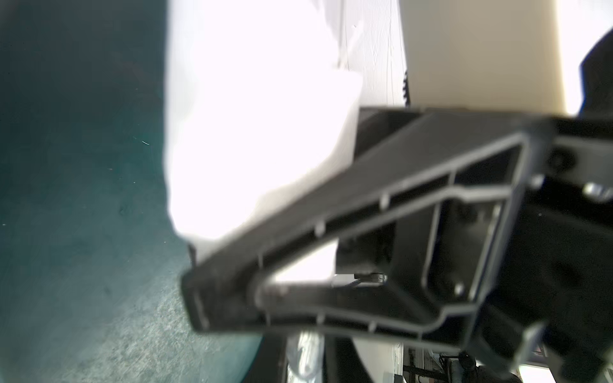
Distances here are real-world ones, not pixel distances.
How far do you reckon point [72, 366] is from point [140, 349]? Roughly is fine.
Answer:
Somewhere around 0.04 m.
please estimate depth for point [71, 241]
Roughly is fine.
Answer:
Approximately 0.17 m.
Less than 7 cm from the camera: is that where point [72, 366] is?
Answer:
no
